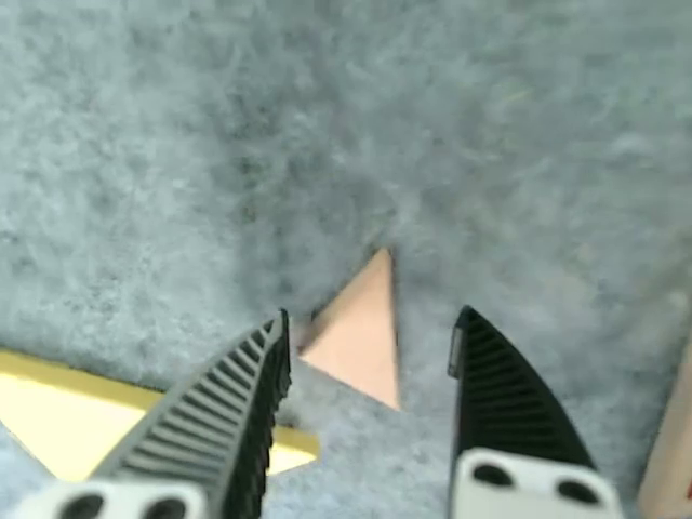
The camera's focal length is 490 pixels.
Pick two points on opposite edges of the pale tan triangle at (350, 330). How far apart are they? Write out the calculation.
True span ≈ 2.9 cm
Endpoints: (300, 333), (395, 328)
Span in pixels = √((395 − 300)² + (333 − 328)²) = 95 px
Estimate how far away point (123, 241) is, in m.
0.132
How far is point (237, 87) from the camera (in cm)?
11.1
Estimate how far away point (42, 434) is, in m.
0.156
